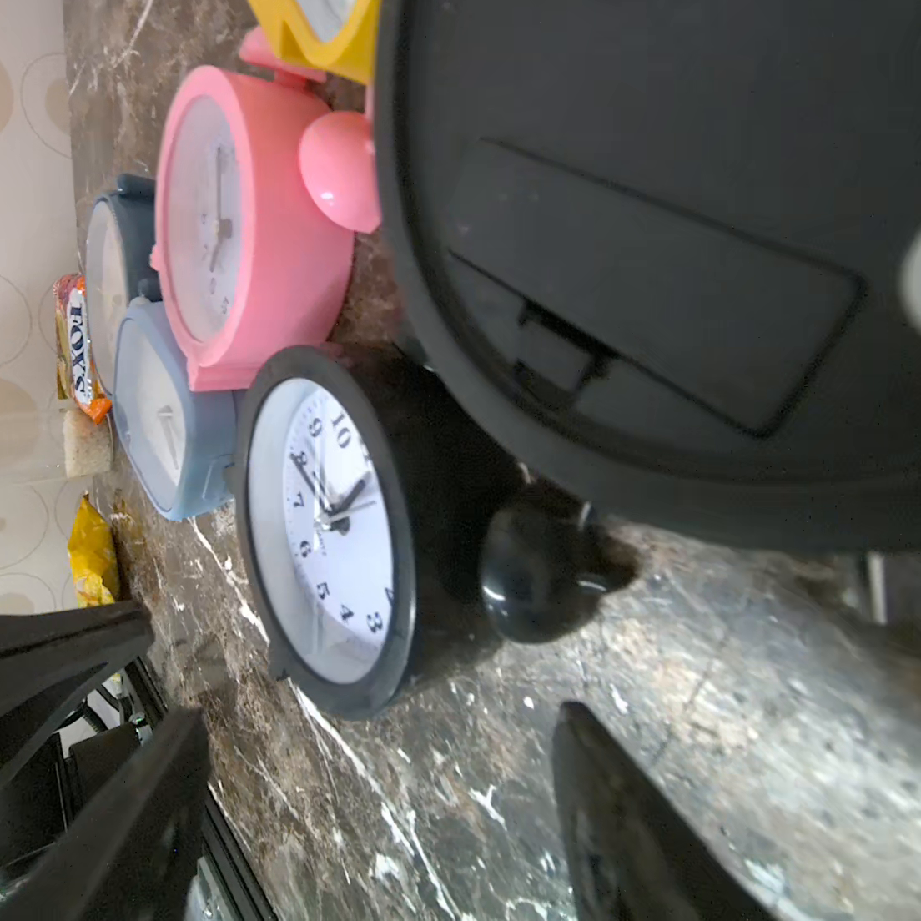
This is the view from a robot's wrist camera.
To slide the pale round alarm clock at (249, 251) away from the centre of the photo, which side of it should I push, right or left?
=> right
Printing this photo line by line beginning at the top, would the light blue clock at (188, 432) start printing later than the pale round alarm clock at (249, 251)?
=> yes
